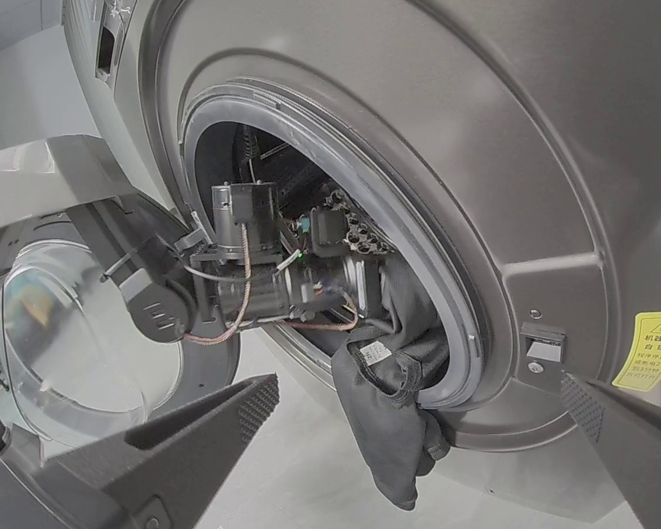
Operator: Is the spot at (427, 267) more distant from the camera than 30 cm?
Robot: No.
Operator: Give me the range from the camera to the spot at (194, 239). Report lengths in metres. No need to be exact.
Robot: About 0.39 m.
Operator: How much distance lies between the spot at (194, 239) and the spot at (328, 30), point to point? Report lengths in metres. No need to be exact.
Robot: About 0.35 m.
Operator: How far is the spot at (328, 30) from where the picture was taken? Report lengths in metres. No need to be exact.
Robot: About 0.09 m.
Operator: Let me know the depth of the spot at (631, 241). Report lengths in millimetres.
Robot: About 61 mm.
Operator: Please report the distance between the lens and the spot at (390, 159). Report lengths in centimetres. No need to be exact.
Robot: About 12 cm.
